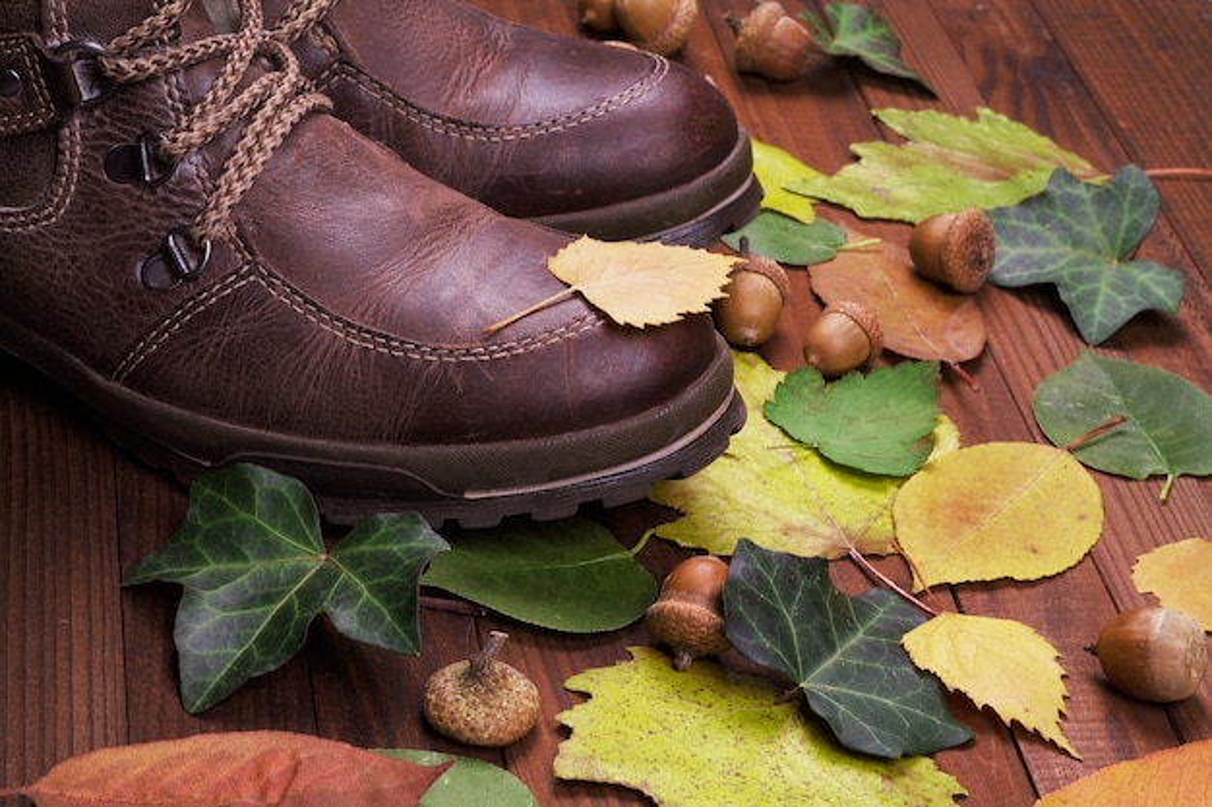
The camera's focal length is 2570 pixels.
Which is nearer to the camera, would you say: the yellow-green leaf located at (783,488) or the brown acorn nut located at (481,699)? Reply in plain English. Between the yellow-green leaf located at (783,488) and the brown acorn nut located at (481,699), the one closer to the camera is the brown acorn nut.
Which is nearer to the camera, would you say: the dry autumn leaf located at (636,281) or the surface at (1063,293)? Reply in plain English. Between the dry autumn leaf located at (636,281) and the surface at (1063,293), the one closer to the camera is the dry autumn leaf located at (636,281).
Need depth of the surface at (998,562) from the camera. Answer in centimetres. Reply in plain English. The z-distance from the camera to the surface at (998,562) is 53.3 centimetres.
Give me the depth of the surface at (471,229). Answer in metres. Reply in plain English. The surface at (471,229) has a depth from the camera of 0.515 metres.
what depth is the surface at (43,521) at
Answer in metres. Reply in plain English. From where the picture was taken, the surface at (43,521) is about 0.513 metres away.
